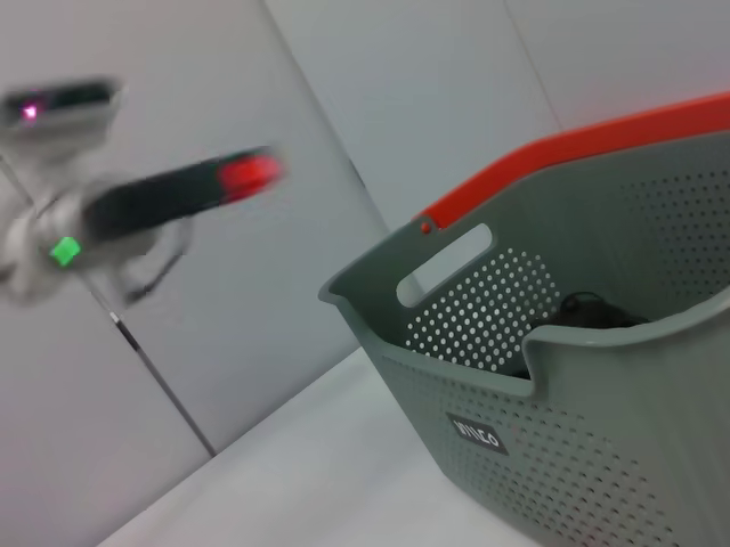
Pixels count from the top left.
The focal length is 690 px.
1. distance camera the spot at pixel (334,488)
67.5 cm
2. I want to know how far the spot at pixel (391,136) is from the bin at (594,377).
60.3 cm
3. So how far away from us is the bin at (594,377) in this picture?
28.9 cm
4. Checking: how far is the spot at pixel (391,136) from my camera right now?
84.8 cm
5. Work out how far the spot at pixel (219,141) is from the camera's viewpoint.
89.4 cm
6. Can you tell how far the spot at pixel (477,520) is from the camera?
52.5 cm
7. Please report the distance between the lens and the spot at pixel (367,305).
57.7 cm
